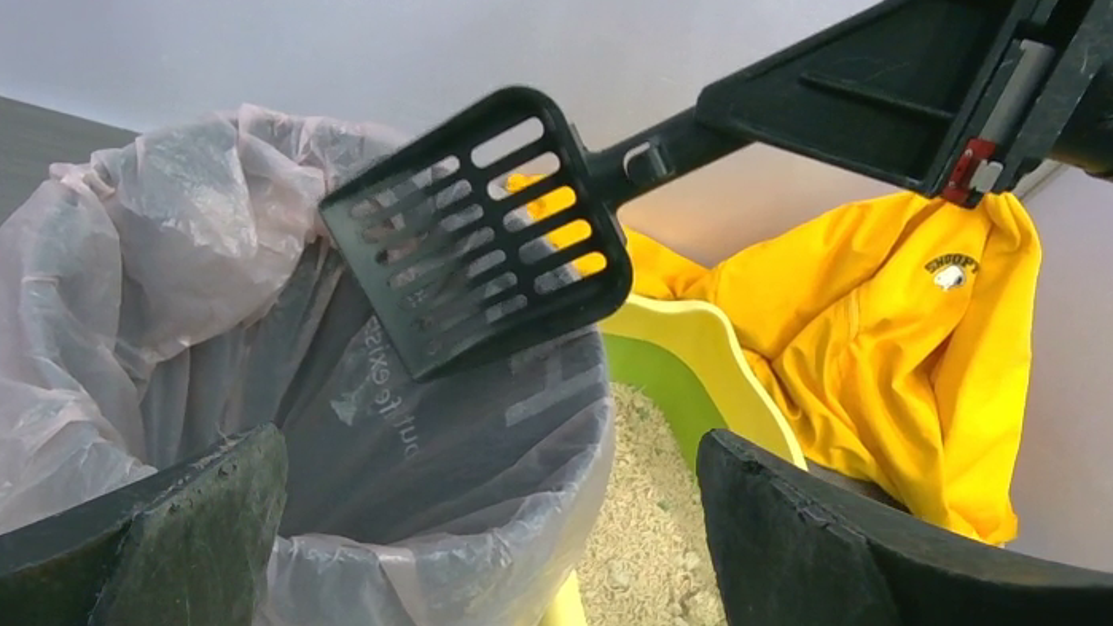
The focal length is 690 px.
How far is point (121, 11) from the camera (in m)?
0.587
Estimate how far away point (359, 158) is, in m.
0.322
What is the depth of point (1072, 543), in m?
0.748
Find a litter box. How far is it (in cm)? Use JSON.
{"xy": [672, 344], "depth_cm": 60.5}
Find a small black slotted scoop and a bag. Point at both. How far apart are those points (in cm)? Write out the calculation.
Small black slotted scoop: at (475, 292), depth ≈ 30.0 cm
Bag: at (166, 327), depth ≈ 29.7 cm
Offset in the image plane ≈ 13.5 cm
Depth offset = 30.0 - 29.7 = 0.3 cm
Straight-line distance = √(offset in the image plane² + depth offset²) = √(13.5² + 0.3²) = 13.5 cm
